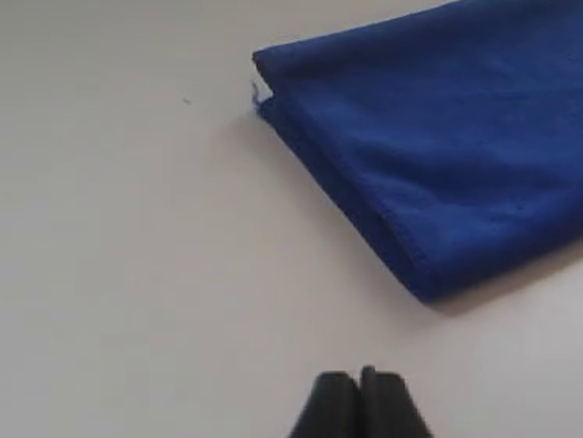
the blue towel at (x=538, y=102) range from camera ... 359 millimeters.
